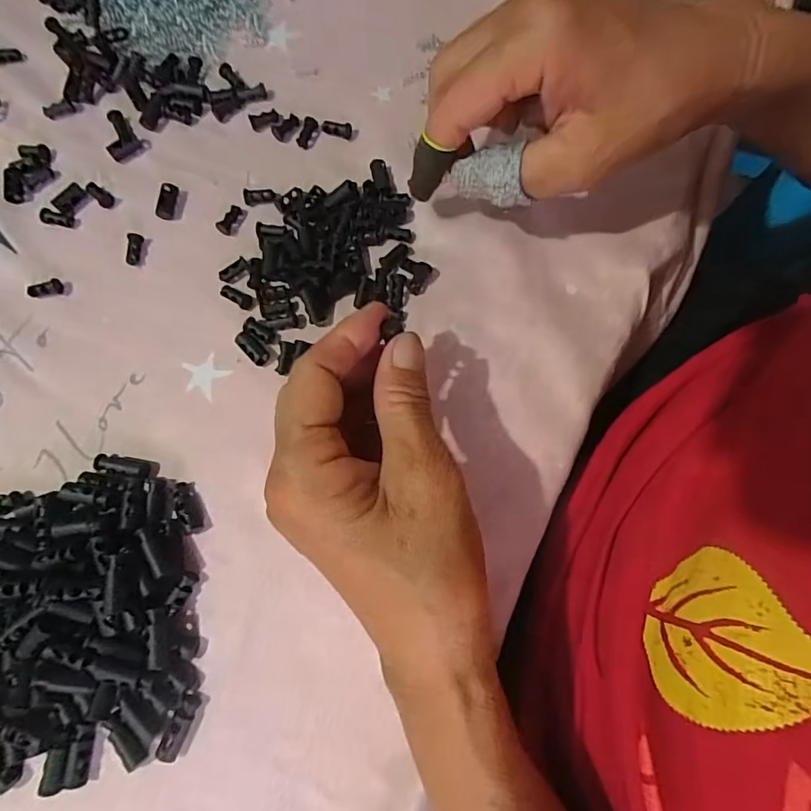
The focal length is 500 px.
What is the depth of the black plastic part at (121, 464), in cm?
24.2
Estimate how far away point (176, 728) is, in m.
0.21
